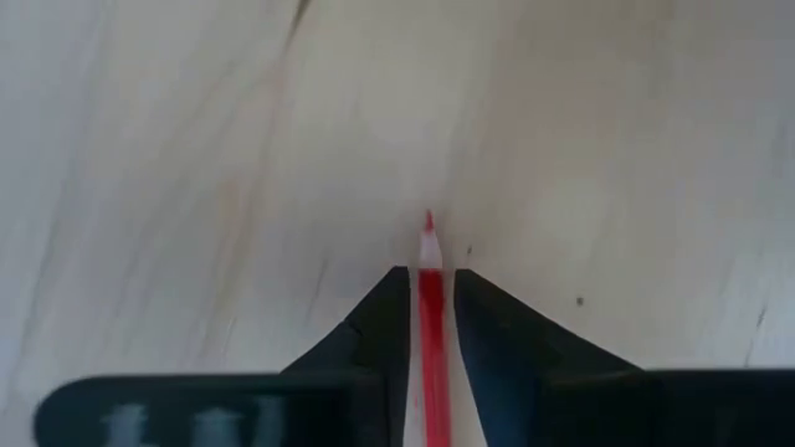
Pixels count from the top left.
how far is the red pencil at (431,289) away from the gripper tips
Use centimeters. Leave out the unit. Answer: 0.3
